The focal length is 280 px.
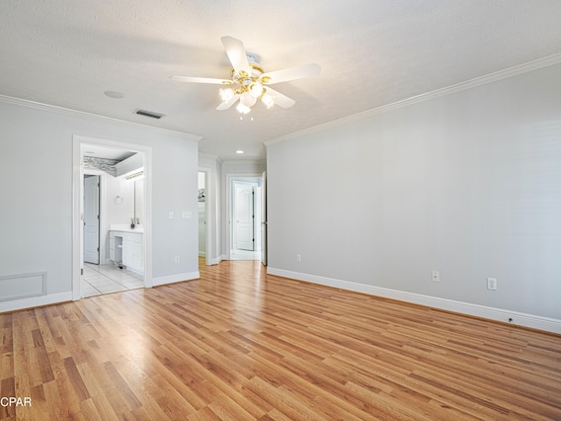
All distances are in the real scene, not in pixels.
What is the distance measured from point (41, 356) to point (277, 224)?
153 inches

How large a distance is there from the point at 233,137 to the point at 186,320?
344 cm

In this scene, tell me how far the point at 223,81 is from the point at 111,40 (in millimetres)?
982

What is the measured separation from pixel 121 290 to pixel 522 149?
18.4 ft

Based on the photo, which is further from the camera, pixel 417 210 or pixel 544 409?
pixel 417 210

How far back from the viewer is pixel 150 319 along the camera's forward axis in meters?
3.15

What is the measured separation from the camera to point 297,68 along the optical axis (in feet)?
7.20

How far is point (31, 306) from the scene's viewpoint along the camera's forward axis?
139 inches

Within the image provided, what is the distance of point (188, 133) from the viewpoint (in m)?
5.06

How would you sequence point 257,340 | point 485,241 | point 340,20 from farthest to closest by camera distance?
point 485,241 > point 257,340 > point 340,20

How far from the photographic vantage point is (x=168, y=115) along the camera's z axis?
13.5ft

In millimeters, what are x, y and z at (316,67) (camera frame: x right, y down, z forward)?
(277, -1102, 2146)

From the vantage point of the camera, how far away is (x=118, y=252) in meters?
6.45

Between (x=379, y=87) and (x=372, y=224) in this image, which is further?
(x=372, y=224)

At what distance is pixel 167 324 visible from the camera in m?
3.01

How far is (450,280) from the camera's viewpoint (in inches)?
132

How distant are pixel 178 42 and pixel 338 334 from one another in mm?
3065

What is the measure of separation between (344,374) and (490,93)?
330cm

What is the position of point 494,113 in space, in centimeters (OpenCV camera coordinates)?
(236, -107, 309)

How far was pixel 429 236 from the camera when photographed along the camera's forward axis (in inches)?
140

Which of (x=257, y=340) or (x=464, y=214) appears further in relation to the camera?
(x=464, y=214)

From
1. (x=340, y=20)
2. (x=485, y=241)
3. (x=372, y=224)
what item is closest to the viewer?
(x=340, y=20)

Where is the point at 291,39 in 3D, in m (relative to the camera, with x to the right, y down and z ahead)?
(0.10, -1.46, 2.36)
